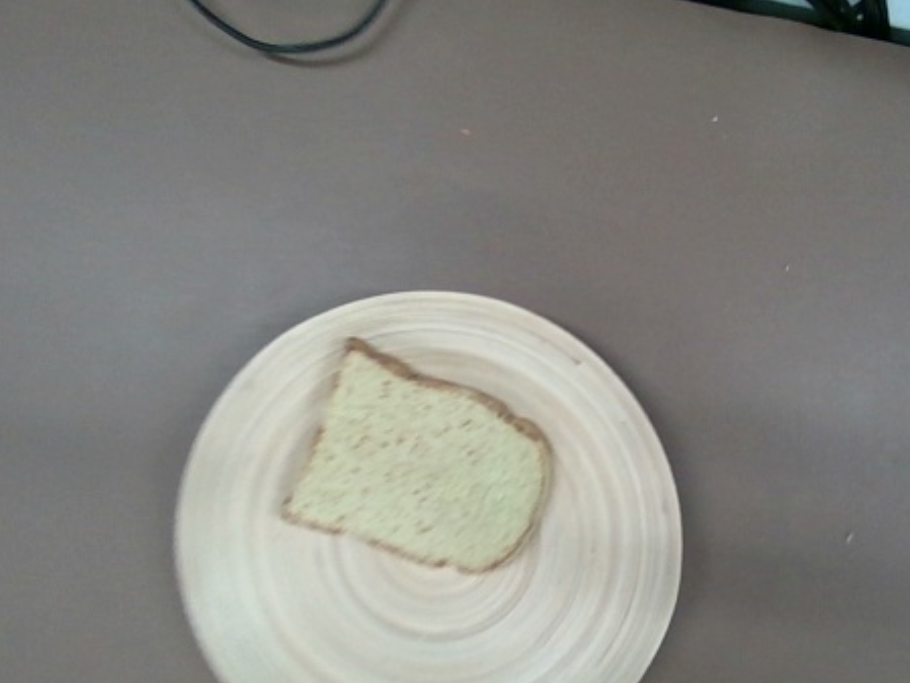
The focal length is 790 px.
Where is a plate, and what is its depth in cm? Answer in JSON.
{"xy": [402, 671], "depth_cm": 50.1}
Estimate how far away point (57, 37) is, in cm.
46.7
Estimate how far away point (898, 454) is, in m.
0.512
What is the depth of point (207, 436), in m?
0.457
